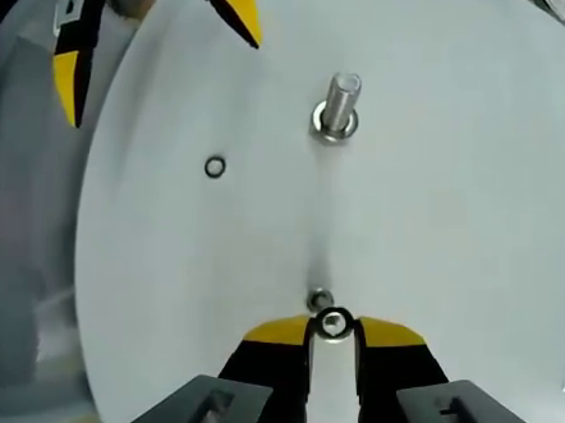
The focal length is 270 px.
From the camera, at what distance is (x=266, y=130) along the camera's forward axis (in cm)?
21.0

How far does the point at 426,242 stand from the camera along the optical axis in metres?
0.192

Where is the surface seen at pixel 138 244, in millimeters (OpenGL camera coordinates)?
(-118, -28, -199)

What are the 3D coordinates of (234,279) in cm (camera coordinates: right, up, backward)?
(-3.6, -4.9, -19.3)

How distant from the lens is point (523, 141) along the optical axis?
0.204 meters

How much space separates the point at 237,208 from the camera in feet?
0.659

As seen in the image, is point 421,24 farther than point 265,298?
Yes

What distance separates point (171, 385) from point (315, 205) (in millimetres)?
193

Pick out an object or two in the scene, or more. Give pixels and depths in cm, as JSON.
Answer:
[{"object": "loose small washer", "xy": [215, 166], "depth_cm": 20.6}, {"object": "thin small bolt", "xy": [320, 300], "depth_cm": 17.8}, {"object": "large upright bolt", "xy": [340, 102], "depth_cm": 15.5}]

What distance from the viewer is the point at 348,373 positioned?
178 mm

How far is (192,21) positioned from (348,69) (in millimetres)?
183

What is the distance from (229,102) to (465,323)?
279mm

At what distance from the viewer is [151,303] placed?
0.629 ft

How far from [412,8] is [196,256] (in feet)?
1.170

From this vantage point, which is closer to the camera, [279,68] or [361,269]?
[361,269]

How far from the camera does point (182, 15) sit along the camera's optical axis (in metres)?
0.238

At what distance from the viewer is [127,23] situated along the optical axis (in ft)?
0.748

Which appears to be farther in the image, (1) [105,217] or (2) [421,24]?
(2) [421,24]
